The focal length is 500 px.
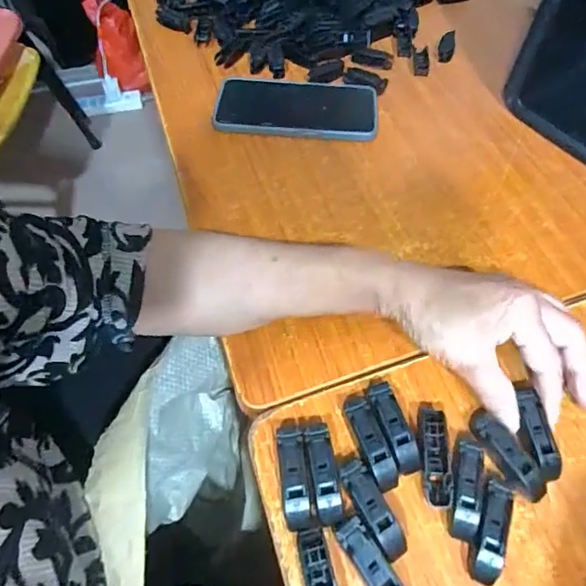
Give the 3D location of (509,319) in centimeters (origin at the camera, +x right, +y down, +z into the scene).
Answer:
(13.9, 1.6, 31.7)

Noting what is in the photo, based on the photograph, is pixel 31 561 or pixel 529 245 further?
pixel 529 245

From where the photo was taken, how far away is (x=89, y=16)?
50.90 inches

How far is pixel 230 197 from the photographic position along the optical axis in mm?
460

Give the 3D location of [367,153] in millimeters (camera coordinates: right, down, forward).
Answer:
(74, -137, 467)

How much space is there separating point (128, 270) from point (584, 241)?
382mm

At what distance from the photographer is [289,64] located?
0.54m

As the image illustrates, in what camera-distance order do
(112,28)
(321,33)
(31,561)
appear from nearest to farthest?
(31,561)
(321,33)
(112,28)

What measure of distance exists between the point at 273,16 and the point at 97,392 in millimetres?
448

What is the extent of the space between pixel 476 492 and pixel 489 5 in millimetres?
622

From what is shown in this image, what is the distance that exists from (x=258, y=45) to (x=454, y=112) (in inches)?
9.33

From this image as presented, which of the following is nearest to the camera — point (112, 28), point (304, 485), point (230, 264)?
point (304, 485)

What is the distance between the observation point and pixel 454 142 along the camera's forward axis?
1.582 feet

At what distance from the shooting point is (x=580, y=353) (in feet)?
1.12

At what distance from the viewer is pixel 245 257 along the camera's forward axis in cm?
35.2

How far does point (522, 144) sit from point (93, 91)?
1.22 meters

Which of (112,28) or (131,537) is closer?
(131,537)

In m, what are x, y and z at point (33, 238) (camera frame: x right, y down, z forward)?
(-0.149, -0.033, 0.291)

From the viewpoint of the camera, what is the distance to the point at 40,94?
1.26m

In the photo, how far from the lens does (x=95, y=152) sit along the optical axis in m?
1.36

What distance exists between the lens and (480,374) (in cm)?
32.5

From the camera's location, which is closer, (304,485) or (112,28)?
(304,485)

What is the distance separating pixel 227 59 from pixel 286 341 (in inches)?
13.41
